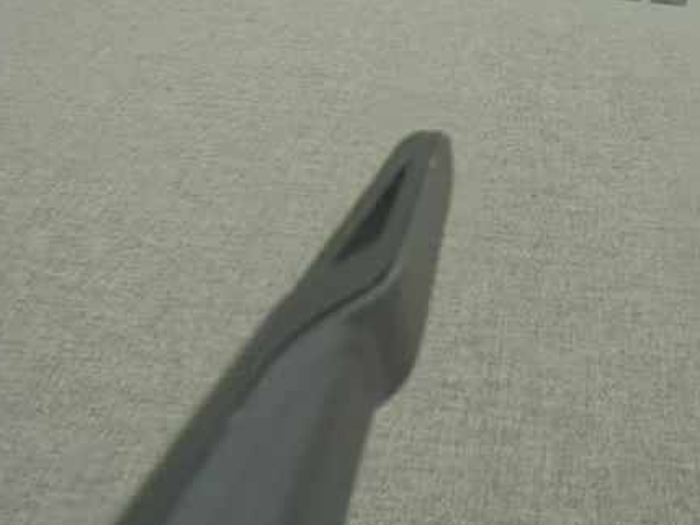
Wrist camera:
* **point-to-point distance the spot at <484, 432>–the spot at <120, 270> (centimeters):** 12.8
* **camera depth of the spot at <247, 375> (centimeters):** 7.7
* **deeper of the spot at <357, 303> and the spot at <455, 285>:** spot at <455, 285>
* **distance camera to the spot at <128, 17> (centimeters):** 42.3
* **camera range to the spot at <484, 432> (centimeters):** 22.3
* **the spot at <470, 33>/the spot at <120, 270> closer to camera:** spot at <120, 270>
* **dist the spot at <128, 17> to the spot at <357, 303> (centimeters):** 38.1
